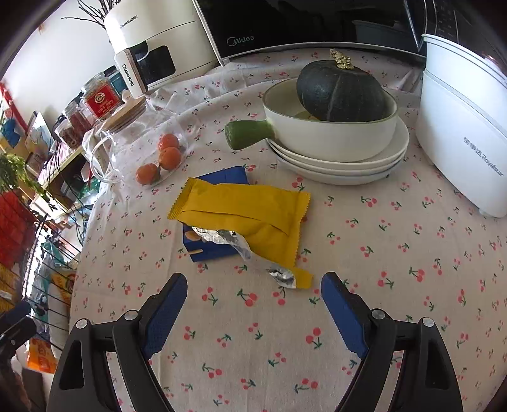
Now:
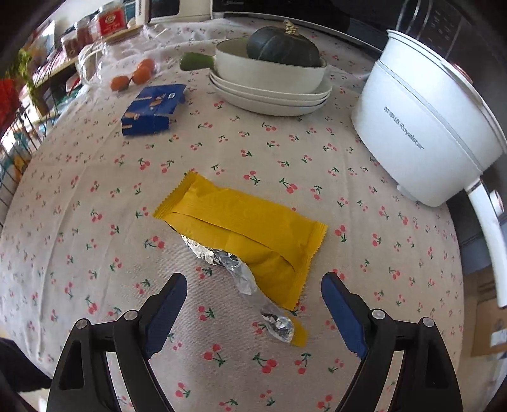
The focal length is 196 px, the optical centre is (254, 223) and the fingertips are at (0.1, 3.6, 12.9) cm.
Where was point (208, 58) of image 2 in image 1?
[263, 125]
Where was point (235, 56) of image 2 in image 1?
[299, 120]
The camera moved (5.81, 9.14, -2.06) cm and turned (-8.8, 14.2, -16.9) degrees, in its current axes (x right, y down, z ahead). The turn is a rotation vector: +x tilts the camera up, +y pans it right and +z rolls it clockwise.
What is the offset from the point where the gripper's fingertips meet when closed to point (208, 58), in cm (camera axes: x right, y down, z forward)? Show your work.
Same point in image 1: (263, 125)
Lens distortion: too large to triangulate
Estimated depth ≈ 17.9 cm
Right of the camera ≈ -5.9 cm
Down from the camera ≈ -21.1 cm
Offset = (right, down, depth) − fingertips = (-5.9, -21.1, 17.9) − (0.1, 3.6, 12.9) = (-6.0, -24.7, 5.0) cm
Between the fingers? no
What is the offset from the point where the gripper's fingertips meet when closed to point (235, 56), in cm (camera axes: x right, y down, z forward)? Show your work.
Same point in image 1: (299, 120)
Lens distortion: too large to triangulate
Estimated depth ≈ 15.6 cm
Right of the camera ≈ -2.2 cm
Down from the camera ≈ -18.3 cm
Offset = (right, down, depth) − fingertips = (-2.2, -18.3, 15.6) − (0.1, 3.6, 12.9) = (-2.3, -21.9, 2.7) cm
Between the fingers? no
